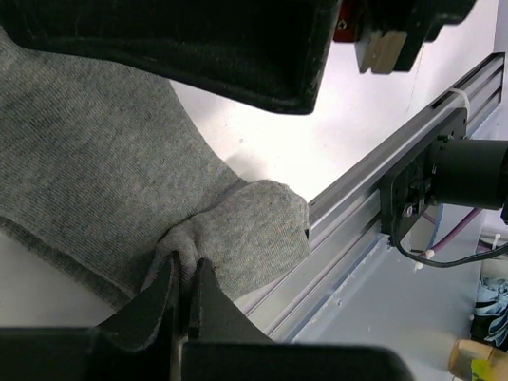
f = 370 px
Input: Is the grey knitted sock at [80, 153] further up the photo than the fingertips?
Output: yes
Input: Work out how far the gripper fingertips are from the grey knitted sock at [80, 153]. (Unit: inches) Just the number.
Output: 2.4
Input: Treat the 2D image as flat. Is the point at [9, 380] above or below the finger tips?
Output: below
